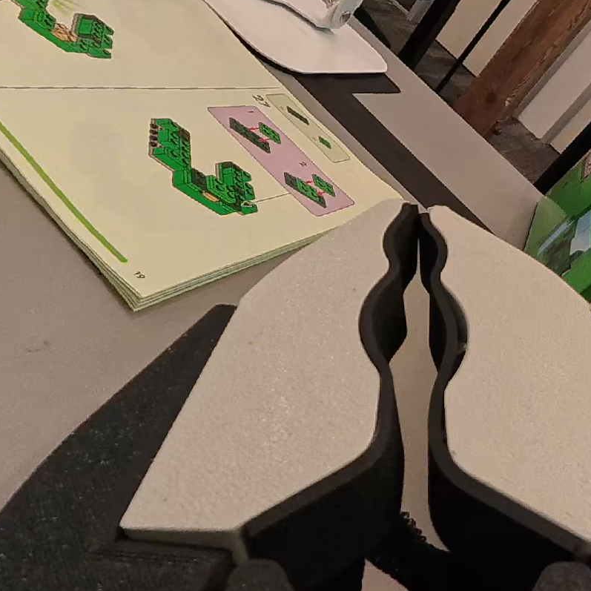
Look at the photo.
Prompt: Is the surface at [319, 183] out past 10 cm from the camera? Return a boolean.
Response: True

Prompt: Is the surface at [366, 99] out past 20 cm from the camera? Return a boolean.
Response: True

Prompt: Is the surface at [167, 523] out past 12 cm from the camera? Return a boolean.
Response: False

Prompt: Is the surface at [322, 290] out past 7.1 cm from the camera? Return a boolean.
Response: True

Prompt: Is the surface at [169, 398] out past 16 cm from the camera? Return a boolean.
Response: False

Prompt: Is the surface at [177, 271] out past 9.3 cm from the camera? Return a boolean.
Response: True

